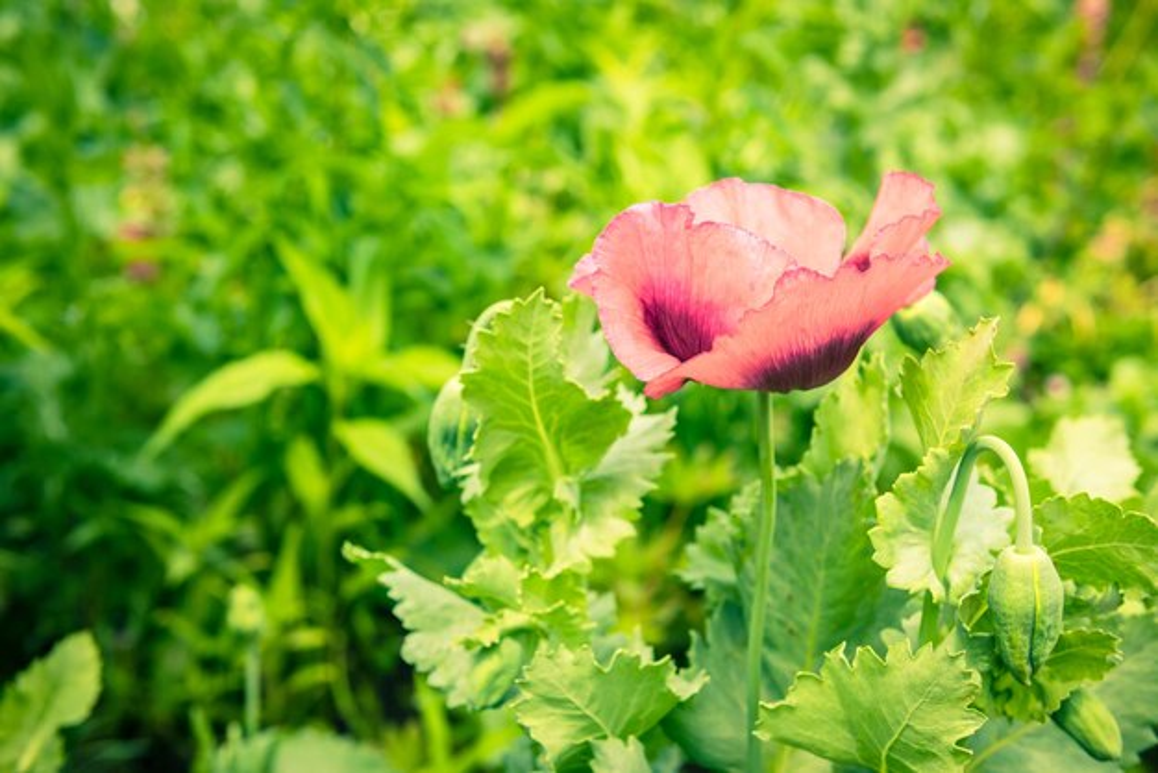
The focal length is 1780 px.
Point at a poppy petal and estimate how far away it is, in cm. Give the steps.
Position in the image: (807, 328)
Opposite edges: (648, 394), (948, 261)
Apparent span = √((948 − 648)² + (394 − 261)²) = 328 px
Real span ≈ 7.5 cm
Depth = focal length × real span / apparent span = 1780 × 7.5 / 328 = 40.7 cm
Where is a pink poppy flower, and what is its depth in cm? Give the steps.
Position in the image: (755, 283)
Opposite edges: (578, 291), (944, 257)
Apparent span = √((944 − 578)² + (291 − 257)²) = 368 px
Real span ≈ 8.6 cm
Depth = focal length × real span / apparent span = 1780 × 8.6 / 368 = 41.6 cm
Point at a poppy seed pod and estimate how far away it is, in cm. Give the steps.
Position in the image: (1025, 609)
Opposite edges: (1025, 550), (1027, 683)
Apparent span = √((1027 − 1025)² + (683 − 550)²) = 133 px
Real span ≈ 3.0 cm
Depth = focal length × real span / apparent span = 1780 × 3.0 / 133 = 40.2 cm
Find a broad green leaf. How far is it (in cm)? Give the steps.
Position in the image: (552, 446)
Opposite edges: (504, 306), (589, 564)
Apparent span = √((589 − 504)² + (564 − 306)²) = 272 px
Real span ≈ 7.2 cm
Depth = focal length × real span / apparent span = 1780 × 7.2 / 272 = 47.1 cm
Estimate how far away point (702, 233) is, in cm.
41.3
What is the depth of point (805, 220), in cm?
44.8
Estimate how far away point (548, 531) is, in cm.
49.6
